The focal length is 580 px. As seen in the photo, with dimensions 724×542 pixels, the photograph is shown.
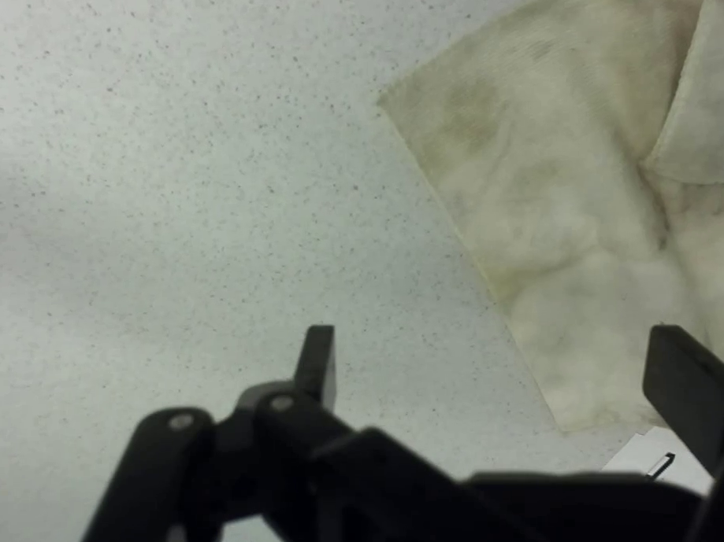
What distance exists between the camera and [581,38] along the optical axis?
28.1cm

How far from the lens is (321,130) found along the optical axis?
31.7 centimetres

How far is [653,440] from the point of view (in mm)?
414

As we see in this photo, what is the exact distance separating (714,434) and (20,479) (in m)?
0.541

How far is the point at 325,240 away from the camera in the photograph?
35.3 cm

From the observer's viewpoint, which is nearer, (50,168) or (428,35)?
(428,35)

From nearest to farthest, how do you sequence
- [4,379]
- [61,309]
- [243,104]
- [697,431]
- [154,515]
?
[154,515] < [697,431] < [243,104] < [61,309] < [4,379]

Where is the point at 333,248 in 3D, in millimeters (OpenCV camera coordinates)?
(-17, -14, 356)

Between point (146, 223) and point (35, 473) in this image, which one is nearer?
point (146, 223)

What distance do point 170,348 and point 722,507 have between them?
37.8cm

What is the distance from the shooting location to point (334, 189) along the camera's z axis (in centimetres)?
33.5

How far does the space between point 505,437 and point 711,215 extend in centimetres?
20.9

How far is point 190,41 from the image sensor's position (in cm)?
29.9

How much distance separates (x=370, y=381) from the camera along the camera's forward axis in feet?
1.346

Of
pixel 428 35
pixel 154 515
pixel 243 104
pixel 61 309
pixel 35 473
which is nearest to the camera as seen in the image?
pixel 154 515

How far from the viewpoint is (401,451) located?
0.094m

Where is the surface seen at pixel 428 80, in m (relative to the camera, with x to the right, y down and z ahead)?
(0.035, -0.098, 0.297)

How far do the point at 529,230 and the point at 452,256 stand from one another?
0.048m

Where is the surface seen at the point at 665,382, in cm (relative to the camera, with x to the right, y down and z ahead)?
(7.8, 2.9, 14.8)

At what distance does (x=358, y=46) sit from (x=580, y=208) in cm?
15.3

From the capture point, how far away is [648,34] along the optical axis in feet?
0.910

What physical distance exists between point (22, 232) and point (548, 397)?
364 millimetres

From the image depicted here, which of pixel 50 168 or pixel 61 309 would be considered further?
pixel 61 309
